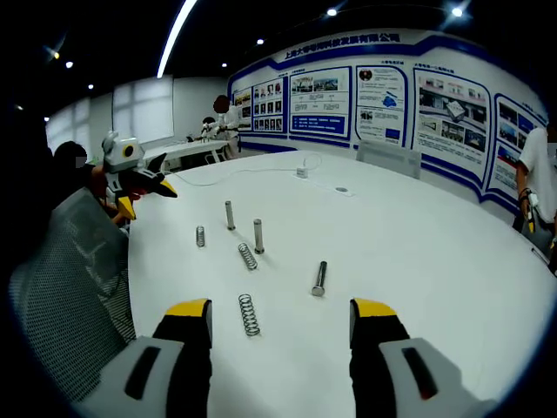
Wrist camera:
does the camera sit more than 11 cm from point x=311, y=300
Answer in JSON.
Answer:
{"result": true}
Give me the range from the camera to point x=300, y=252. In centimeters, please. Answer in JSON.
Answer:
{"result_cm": 29.2}
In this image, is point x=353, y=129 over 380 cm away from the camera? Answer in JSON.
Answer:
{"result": false}
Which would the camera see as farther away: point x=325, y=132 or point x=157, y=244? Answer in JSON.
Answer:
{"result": "point x=325, y=132"}
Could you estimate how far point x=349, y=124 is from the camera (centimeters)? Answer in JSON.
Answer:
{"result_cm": 206.2}
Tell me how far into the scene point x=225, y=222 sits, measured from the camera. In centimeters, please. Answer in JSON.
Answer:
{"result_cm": 37.7}
